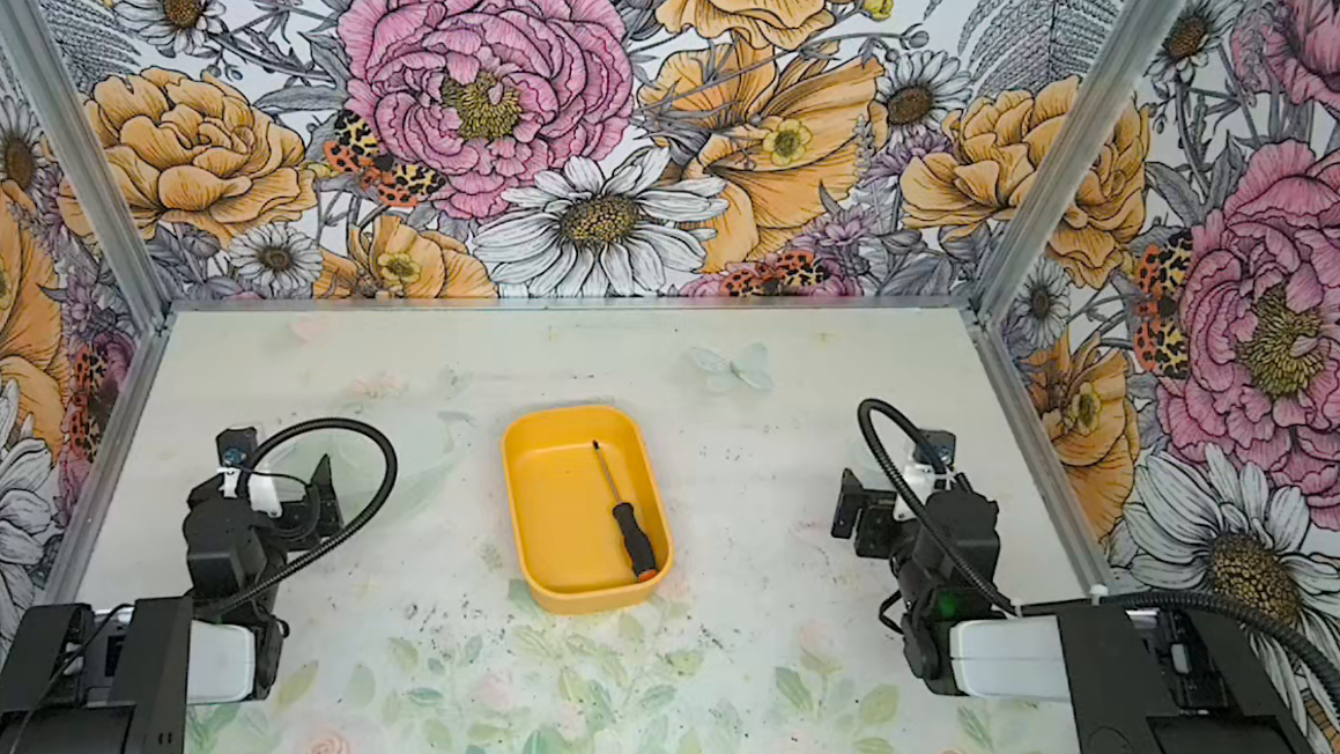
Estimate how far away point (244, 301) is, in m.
1.279
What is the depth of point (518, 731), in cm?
86.3
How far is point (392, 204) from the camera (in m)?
1.152
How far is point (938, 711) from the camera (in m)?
0.875
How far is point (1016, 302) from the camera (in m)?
1.228
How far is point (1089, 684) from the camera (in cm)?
50.3
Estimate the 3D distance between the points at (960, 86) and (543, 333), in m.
0.593
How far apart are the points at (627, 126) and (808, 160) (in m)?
0.235
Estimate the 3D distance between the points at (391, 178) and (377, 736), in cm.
66.1
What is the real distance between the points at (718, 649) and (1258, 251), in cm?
63.7
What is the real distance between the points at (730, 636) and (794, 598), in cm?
9.4
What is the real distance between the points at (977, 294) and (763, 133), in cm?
44.8
